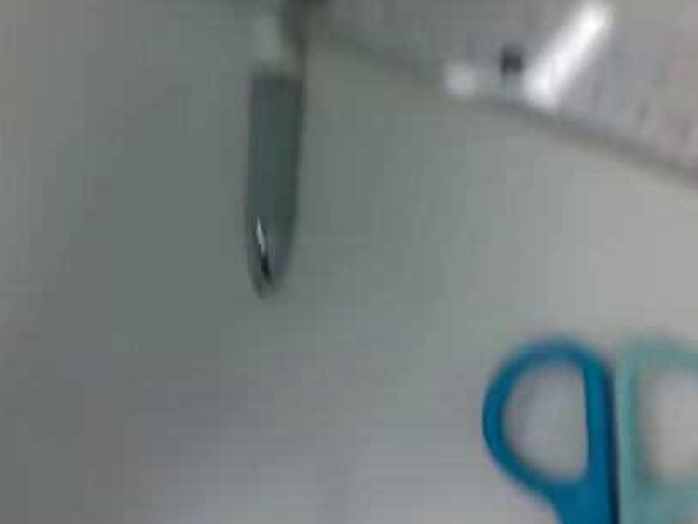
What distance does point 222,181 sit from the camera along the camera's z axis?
25.3 cm

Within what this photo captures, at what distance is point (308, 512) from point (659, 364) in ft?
0.282

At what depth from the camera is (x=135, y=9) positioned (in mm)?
261

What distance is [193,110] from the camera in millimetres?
255

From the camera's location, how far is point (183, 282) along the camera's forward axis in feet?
0.837

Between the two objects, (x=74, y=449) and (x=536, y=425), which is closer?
(x=536, y=425)

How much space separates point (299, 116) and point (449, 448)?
0.084 metres

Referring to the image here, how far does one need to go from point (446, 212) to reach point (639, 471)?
0.068 m

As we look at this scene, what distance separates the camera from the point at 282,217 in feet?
0.799

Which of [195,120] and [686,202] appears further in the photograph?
[195,120]

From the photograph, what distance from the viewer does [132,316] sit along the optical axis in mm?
259

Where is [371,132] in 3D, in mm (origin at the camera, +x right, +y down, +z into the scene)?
(5, -31, 243)

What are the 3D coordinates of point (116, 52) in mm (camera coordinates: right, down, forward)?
(-60, -54, 262)

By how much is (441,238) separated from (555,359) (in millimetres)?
37

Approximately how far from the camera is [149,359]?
25.7 centimetres

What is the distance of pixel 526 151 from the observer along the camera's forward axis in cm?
23.3

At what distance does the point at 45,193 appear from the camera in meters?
0.266

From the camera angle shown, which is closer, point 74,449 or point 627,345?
point 627,345

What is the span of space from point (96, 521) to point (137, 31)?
124 mm

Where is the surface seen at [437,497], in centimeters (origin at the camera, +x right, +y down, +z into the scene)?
(2.0, 5.3, 23.7)
